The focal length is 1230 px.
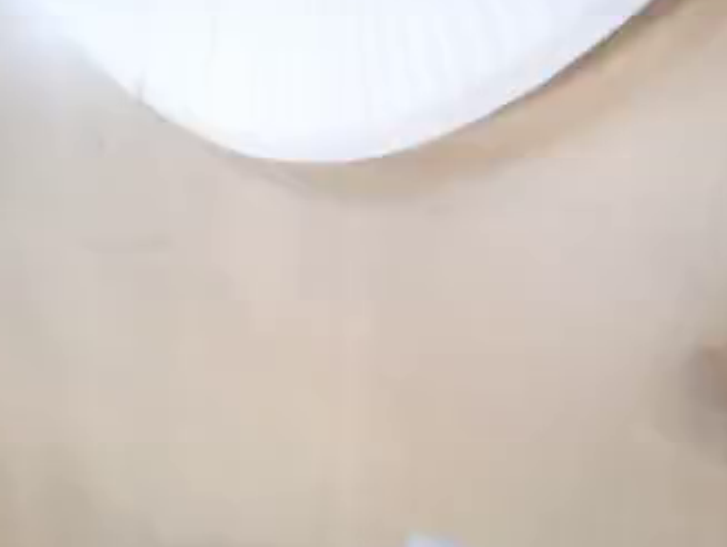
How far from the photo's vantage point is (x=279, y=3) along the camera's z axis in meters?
0.190

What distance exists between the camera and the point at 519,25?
157 millimetres

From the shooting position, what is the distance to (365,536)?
0.734ft

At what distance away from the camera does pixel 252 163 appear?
0.696 ft

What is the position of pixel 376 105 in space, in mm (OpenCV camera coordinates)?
(2, -25, 180)

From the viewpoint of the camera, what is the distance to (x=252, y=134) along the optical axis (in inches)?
8.01

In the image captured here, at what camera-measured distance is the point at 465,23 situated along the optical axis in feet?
0.536

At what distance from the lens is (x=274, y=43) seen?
0.194 meters

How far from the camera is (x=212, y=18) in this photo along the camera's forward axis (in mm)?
203

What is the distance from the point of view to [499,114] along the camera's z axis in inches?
6.67

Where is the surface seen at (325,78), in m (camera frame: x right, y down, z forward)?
(-0.006, -0.030, 0.187)
